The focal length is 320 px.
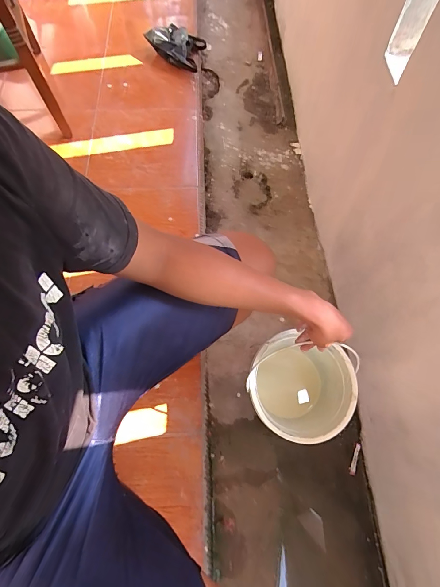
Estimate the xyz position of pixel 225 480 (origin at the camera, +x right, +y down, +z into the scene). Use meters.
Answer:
(0.014, 0.462, 0.787)

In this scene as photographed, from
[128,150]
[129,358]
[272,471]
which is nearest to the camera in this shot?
[129,358]

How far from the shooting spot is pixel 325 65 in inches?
46.36

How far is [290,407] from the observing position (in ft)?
2.65

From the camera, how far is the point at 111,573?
420mm

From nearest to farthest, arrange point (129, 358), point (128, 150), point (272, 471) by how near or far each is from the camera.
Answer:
point (129, 358), point (272, 471), point (128, 150)

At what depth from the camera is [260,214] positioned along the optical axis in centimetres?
112.9

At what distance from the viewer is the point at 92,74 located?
124.1cm

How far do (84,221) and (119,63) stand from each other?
1254mm

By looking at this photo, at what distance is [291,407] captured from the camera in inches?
31.76

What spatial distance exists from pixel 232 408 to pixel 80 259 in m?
0.62

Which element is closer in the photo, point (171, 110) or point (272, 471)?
point (272, 471)

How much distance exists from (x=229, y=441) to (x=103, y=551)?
427mm

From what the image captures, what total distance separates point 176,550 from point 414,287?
0.59 metres

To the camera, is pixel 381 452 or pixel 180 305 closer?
pixel 180 305

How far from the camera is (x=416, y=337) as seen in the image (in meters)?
0.60

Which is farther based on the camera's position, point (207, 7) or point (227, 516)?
point (207, 7)

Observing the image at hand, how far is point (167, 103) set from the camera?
1191 millimetres

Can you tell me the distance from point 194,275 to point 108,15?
1.56 metres

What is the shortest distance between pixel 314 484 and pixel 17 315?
79.8 centimetres

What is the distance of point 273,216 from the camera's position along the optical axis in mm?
1129

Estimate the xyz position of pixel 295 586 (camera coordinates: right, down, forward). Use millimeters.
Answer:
(168, 648, 706)

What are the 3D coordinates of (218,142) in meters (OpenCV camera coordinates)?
(-0.006, -0.572, 1.209)
